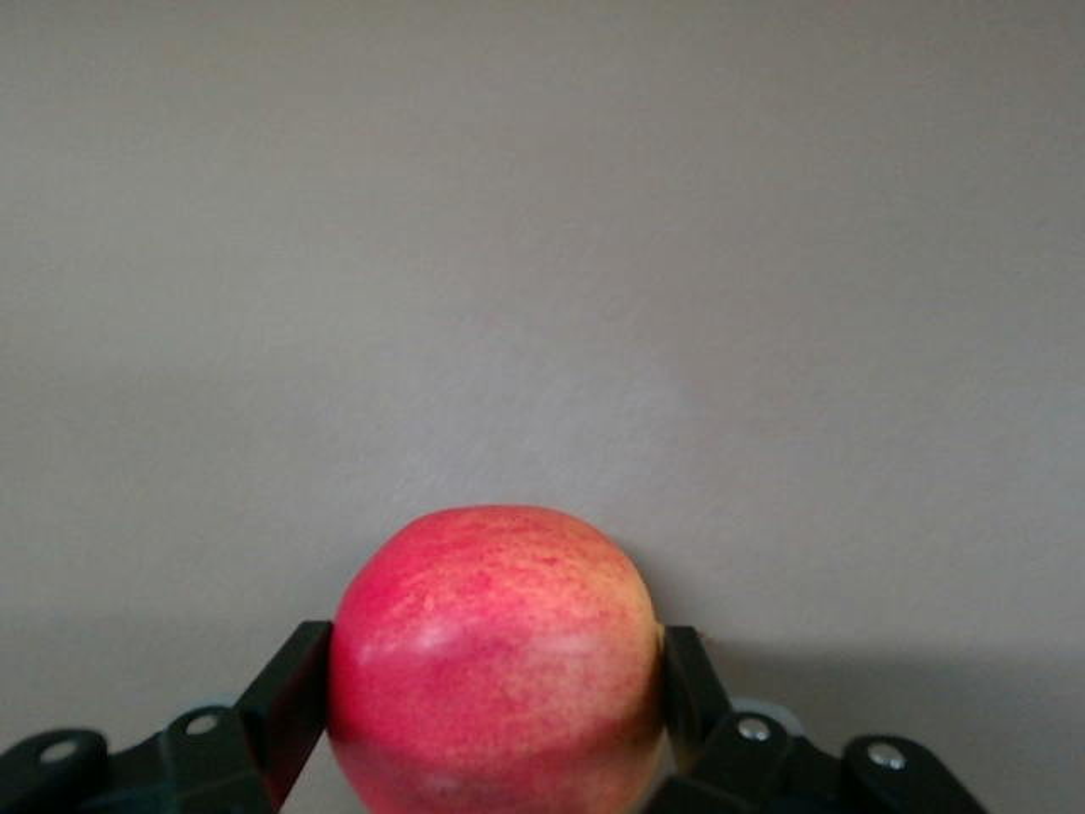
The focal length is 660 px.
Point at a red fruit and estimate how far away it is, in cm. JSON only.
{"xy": [495, 679], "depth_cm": 12.3}
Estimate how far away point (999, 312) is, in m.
0.19
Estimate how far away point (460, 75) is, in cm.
24.4
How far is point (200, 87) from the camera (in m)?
0.26
